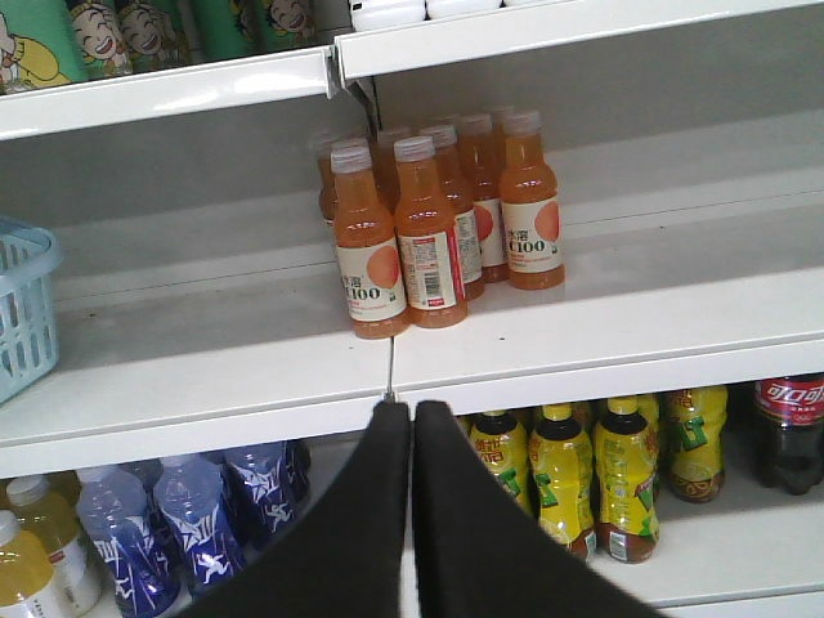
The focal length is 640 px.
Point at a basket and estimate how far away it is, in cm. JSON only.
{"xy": [30, 250], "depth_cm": 71.0}
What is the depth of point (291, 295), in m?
0.834
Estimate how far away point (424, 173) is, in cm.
63.2
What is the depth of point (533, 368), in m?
0.569
